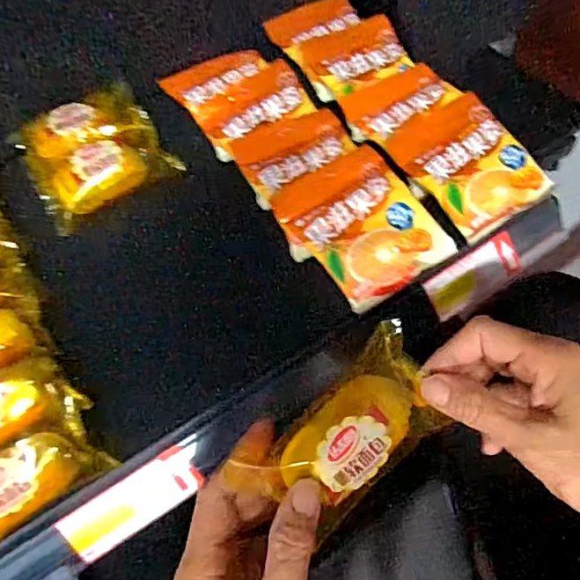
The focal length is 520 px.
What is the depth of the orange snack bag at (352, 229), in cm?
43.9
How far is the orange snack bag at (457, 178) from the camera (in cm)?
46.9
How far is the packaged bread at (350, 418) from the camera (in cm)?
27.7
